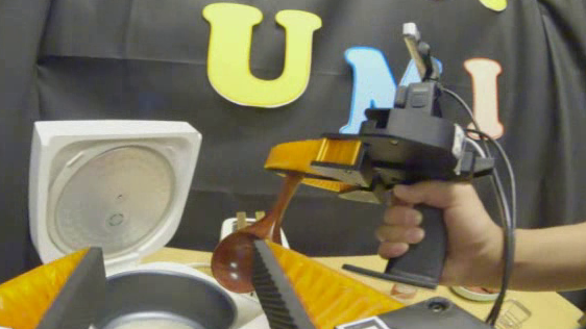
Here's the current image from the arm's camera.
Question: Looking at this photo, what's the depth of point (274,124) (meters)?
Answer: Approx. 0.980 m

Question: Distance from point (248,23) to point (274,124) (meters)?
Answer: Approx. 0.351 m

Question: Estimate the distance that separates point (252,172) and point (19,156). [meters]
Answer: Approx. 0.705 m

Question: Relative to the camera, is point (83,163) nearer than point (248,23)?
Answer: Yes

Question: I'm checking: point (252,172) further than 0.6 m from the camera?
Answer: Yes

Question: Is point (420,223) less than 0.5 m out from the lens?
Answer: Yes

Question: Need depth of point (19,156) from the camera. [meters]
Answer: Approx. 0.716 m

